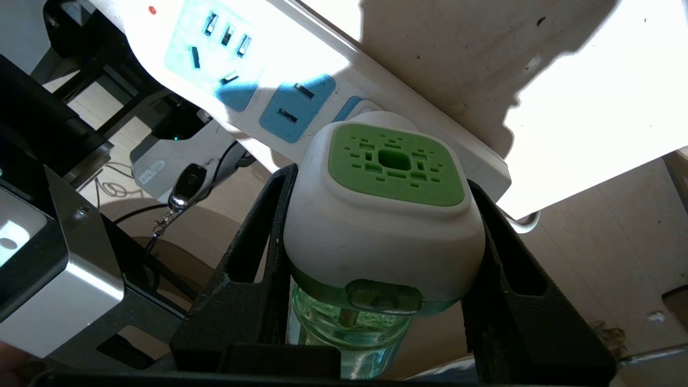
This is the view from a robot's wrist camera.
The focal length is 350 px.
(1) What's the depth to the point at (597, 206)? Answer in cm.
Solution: 104.6 centimeters.
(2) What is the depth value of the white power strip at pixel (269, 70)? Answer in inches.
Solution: 5.7 inches.
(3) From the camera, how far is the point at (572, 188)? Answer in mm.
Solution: 177 millimeters.
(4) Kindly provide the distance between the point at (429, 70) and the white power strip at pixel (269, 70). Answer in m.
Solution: 0.071 meters.
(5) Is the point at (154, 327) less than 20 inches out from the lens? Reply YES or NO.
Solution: YES.
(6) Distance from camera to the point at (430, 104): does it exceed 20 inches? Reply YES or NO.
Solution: NO.
